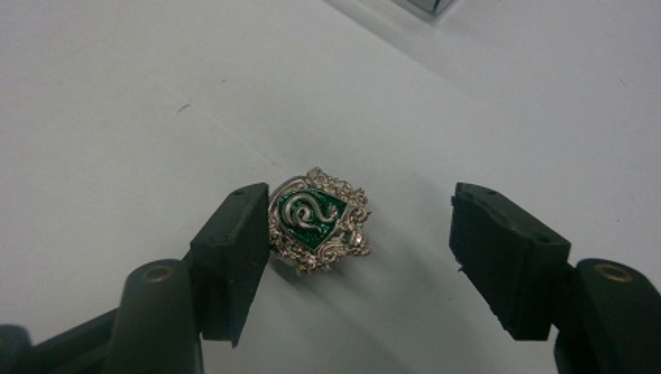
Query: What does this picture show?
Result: A small ornate metal piece with a snake on a green shield lies on a white surface between two dark gripper fingers.
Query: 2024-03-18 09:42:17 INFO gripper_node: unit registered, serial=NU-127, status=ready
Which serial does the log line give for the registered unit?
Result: NU-127
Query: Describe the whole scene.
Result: Two black gripper fingers reach in from the lower left and lower right over a plain, pale surface. Between them, nearer the left finger, is a small silvery ornament with a green shield and a curled snake. Part of a grey object shows at the top edge, and the rest of the surface is mostly bare.
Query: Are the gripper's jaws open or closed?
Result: Open
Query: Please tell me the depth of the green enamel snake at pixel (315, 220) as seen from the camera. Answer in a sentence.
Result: Measured from the camera, the green enamel snake at pixel (315, 220) is 10.8 centimetres away.
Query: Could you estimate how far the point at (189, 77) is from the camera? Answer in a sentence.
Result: The point at (189, 77) sits 13.7 centimetres from the camera.
